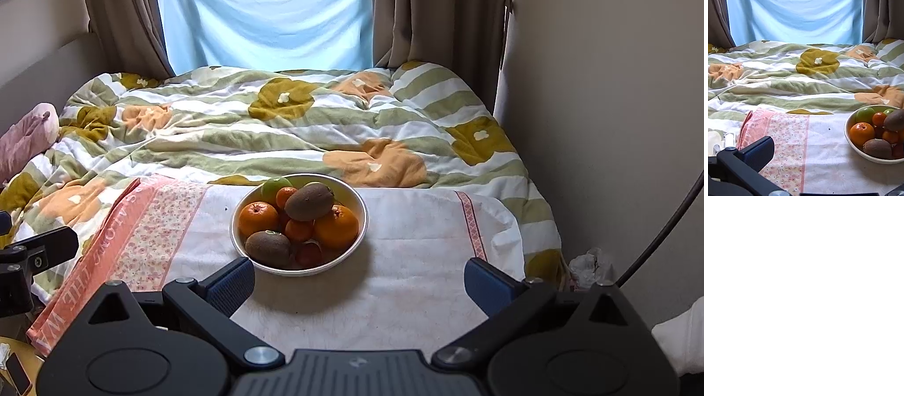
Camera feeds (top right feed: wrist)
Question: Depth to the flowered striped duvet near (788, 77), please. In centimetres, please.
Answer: The camera is 111.2 cm from the flowered striped duvet near (788, 77).

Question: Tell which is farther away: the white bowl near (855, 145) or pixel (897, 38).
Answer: pixel (897, 38)

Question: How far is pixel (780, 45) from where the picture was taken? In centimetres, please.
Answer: I'd estimate 136.7 cm.

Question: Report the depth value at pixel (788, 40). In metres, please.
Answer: Looks like 1.708 m.

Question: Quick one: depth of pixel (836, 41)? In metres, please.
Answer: Looks like 1.675 m.

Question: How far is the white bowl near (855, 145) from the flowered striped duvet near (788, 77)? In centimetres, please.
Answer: That's roughly 72.8 cm.

